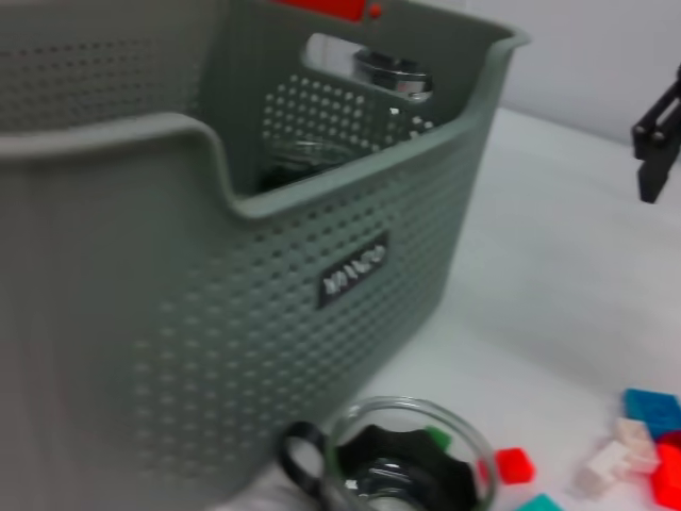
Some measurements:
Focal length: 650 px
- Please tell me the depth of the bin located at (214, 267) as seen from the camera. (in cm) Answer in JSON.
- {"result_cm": 22.6}
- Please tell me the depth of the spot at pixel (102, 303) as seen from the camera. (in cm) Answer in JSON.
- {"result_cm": 19.7}
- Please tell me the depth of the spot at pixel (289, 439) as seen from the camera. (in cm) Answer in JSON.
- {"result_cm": 30.8}
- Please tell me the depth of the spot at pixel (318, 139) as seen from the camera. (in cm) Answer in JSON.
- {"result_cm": 51.2}
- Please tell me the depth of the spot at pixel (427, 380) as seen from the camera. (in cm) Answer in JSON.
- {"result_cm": 39.6}
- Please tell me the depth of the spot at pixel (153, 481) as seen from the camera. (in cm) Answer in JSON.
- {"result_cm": 25.3}
